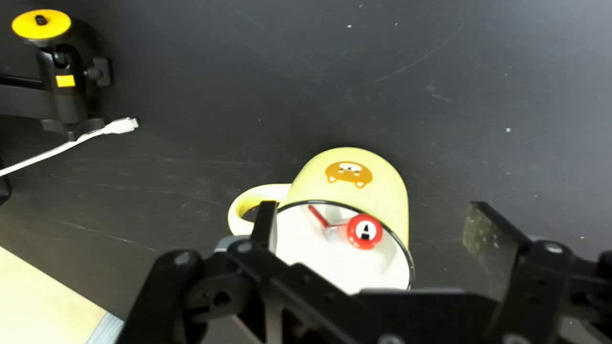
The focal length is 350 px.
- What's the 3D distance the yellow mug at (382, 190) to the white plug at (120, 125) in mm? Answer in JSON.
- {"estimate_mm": 227}
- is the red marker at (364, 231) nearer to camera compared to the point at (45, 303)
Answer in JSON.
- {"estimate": true}
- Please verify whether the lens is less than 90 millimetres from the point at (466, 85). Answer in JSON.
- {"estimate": false}
